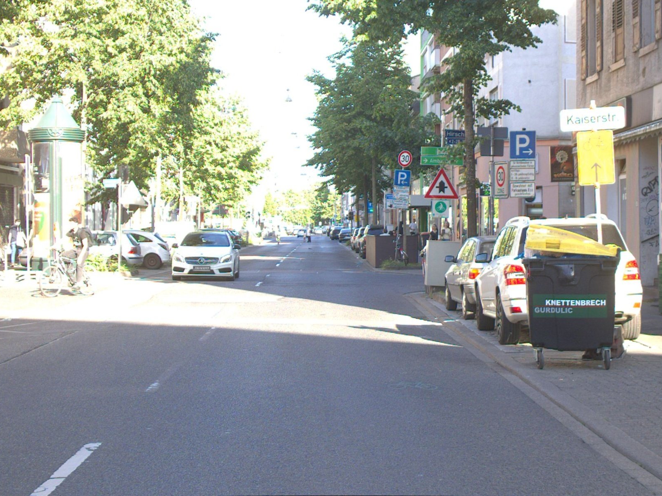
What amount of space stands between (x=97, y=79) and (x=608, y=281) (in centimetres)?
3177

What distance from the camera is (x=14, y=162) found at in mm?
55841

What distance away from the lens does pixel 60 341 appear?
19761 mm

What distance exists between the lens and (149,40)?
44891 mm

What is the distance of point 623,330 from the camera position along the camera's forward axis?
16.4 metres

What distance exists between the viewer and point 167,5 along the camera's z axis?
45058mm

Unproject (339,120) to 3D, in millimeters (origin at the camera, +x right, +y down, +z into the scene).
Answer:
(442, -7005, 78110)

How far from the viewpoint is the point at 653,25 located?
29.1 m

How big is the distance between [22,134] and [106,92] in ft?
29.6

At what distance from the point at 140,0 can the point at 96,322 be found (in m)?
26.1

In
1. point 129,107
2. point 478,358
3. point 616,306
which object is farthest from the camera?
point 129,107

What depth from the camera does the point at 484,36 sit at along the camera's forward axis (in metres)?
27.8

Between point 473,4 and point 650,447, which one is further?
point 473,4

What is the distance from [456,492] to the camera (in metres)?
8.42

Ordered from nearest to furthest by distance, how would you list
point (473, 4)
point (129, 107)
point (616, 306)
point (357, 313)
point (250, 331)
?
point (616, 306)
point (250, 331)
point (357, 313)
point (473, 4)
point (129, 107)

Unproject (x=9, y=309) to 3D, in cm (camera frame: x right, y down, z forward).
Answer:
(-617, 118, 2724)

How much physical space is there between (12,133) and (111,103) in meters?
7.99

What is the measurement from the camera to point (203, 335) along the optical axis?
2012 centimetres

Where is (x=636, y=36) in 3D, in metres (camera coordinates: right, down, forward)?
(6.63, -4.57, 30.77)

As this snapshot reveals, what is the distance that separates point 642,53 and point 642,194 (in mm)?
2994

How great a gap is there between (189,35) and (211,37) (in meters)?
1.01

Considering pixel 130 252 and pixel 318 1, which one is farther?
pixel 130 252

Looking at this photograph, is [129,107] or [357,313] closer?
[357,313]
